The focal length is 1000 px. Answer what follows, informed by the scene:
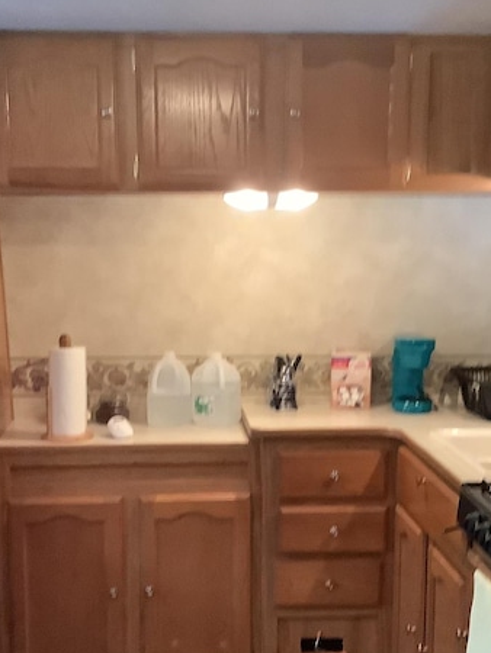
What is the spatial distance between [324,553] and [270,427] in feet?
1.55

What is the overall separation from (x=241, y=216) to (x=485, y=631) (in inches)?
78.5

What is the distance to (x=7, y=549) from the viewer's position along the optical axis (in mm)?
3333

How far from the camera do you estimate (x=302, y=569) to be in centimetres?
338

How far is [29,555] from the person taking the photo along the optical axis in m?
3.35

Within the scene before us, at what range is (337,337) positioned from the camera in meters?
3.83

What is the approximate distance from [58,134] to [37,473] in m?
1.11

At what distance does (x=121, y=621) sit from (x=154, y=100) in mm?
1742

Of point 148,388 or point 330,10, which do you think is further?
point 148,388

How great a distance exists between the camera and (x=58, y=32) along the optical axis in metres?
3.18

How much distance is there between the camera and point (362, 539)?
3369 millimetres

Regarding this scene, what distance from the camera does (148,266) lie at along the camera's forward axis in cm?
376

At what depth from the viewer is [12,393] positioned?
374 centimetres

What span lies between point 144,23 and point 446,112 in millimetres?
988

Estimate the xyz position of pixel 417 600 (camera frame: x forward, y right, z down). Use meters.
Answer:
(3.08, 0.54, 0.86)

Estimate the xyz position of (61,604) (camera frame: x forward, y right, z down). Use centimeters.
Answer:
(338, -63, 95)

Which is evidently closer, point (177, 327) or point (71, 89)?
point (71, 89)

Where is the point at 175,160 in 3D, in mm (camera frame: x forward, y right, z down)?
(3256, -224, -524)

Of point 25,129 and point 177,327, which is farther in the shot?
point 177,327

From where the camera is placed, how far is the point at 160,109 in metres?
3.24

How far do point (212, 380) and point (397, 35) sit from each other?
4.38 ft
